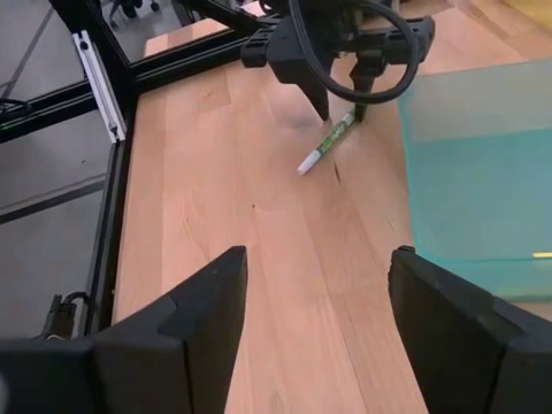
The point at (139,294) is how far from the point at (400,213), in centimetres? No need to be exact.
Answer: It's about 24cm.
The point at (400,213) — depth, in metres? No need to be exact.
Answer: I'd estimate 0.32m.
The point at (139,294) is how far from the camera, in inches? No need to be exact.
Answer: It's 13in away.
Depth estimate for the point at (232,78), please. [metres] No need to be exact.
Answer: Roughly 0.54m.
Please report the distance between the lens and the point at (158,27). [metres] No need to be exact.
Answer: Estimated at 2.75m.
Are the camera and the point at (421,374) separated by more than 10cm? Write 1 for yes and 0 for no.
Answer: 0
